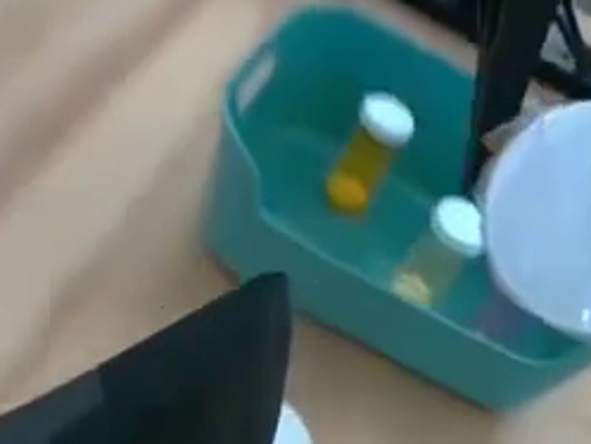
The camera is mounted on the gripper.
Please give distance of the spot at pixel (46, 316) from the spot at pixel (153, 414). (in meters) roughly 0.253 meters
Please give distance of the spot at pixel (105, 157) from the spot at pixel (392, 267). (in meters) roughly 0.147 meters
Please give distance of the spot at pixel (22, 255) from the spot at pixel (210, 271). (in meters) roughly 0.074 meters
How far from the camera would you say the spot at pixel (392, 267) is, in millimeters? Maybe 390 millimeters.
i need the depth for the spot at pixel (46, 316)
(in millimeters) That's 311 millimeters.
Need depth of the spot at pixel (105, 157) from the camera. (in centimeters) About 37.4 centimeters.
